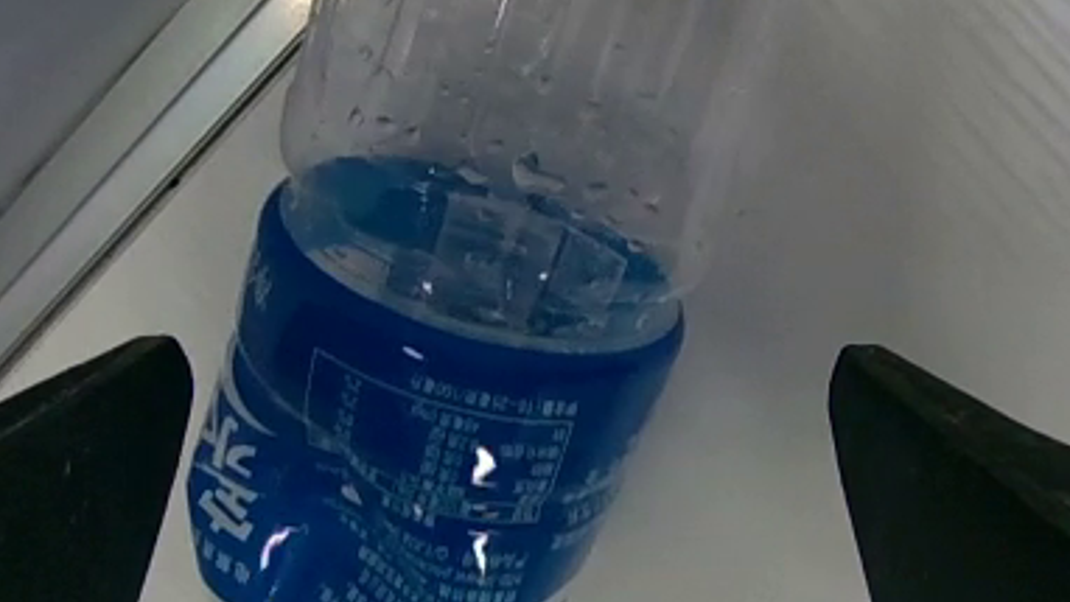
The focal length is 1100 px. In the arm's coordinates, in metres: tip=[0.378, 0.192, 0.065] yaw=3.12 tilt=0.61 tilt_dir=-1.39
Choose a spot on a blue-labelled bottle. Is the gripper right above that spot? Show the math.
Blue-labelled bottle: at (435, 502)
Going straight down, the gripper lands at: (507, 363)
Error right in the image ≈ -0.009 m
Error up in the image ≈ -0.015 m
Image right, in the arm's axes = (cos(yaw), sin(yaw)) = (cos(3.12), sin(3.12)) = (-1.000, 0.022)
Image up, in the arm's axes = (-sin(yaw), cos(yaw)) = (-0.022, -1.000)
Move = error right * image right + error up * image up = -0.009 * (-1.000, 0.022) + (-0.015) * (-0.022, -1.000) = (0.009, 0.015) m
New position = tip + move = (0.378, 0.192) + (0.009, 0.015) = (0.387, 0.207) m
Distance to move = sqrt(0.009^2 + 0.015^2) = 0.017 m
Lined up (within 0.02 m)? 0.017 < 0.02, so yes
